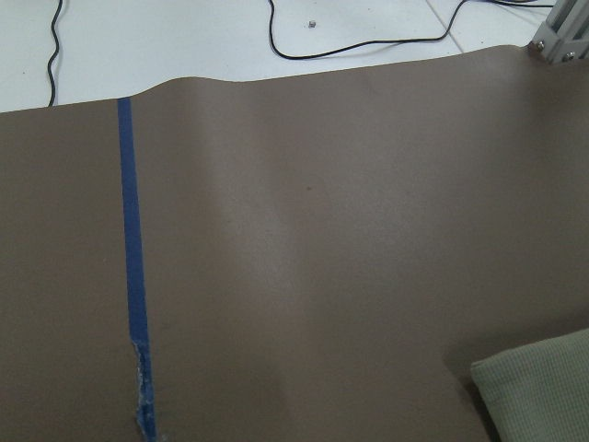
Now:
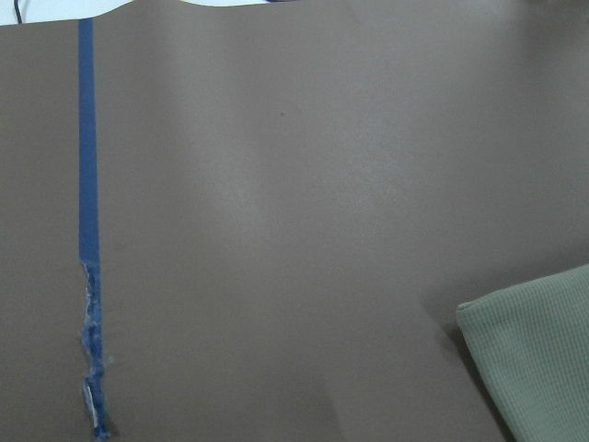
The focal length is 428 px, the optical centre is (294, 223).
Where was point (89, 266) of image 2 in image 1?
[140, 346]
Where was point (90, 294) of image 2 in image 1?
[142, 373]
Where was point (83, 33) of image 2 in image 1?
[122, 113]
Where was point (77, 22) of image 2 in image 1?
[116, 102]
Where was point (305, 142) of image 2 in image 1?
[331, 215]
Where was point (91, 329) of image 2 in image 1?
[144, 408]
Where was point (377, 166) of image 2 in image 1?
[400, 237]
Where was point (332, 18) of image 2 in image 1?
[351, 90]
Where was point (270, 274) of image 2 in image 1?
[305, 350]
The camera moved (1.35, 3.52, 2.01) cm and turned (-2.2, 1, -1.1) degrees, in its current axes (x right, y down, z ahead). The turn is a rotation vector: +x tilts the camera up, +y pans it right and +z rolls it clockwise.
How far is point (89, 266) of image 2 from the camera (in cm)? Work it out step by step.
In image 1: (140, 346)
Lens distortion: small
Without the rotation = (140, 346) rotated by (2.2, -1, 1.1) degrees = (131, 326)
Parallax in y = 326 - 266 = 60 px
Pixels from centre = 326 - 223 = 103 px
Depth = (focal length × move down - pixels from centre × move ahead) / parallax = (428 × 3.52 - 103 × 2.01) / 60 = (1506.56 - 207.03) / 60 = 1299.53 / 60 = 21.7 cm
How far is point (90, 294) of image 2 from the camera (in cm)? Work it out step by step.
In image 1: (142, 373)
Lens distortion: small
Without the rotation = (142, 373) rotated by (2.2, -1, 1.1) degrees = (133, 353)
Parallax in y = 353 - 294 = 59 px
Pixels from centre = 353 - 223 = 130 px
Depth = (focal length × move down - pixels from centre × move ahead) / parallax = (428 × 3.52 - 130 × 2.01) / 59 = (1506.56 - 261.3) / 59 = 1245.26 / 59 = 21.1 cm
